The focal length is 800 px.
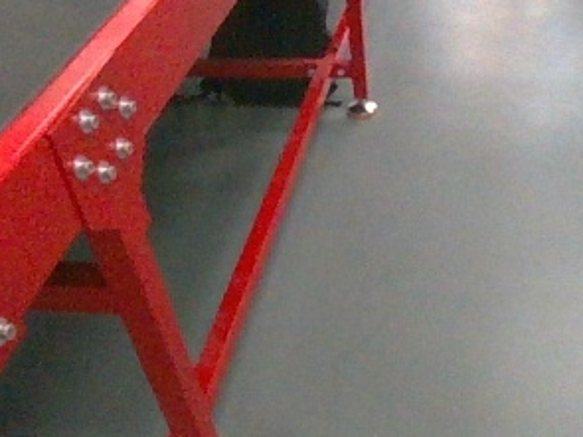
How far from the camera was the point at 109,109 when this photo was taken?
0.734m

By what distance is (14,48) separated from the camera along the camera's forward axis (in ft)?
2.613

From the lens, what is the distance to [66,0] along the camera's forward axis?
35.22 inches

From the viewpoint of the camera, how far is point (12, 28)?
2.765 ft

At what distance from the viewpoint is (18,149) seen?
62.7 centimetres

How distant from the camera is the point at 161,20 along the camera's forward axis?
869 mm

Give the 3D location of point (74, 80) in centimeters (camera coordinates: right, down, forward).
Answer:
(-18.0, -11.4, 72.0)

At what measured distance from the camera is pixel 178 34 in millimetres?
918

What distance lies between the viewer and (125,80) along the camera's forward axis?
0.780 meters

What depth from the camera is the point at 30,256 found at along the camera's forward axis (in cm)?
61.8
